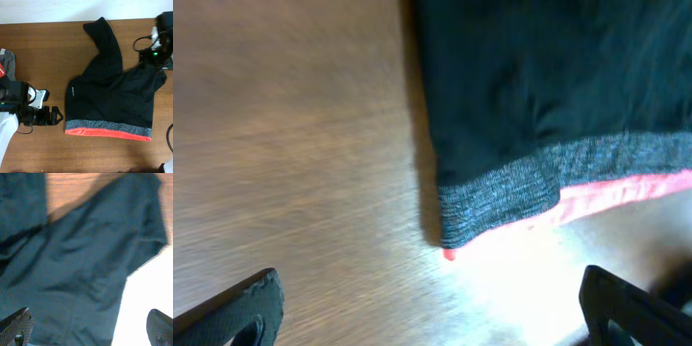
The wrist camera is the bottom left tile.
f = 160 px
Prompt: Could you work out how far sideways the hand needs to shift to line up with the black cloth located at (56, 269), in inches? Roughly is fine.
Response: 2 inches to the left.

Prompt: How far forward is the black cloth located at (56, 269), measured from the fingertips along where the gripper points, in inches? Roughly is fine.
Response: 7 inches.

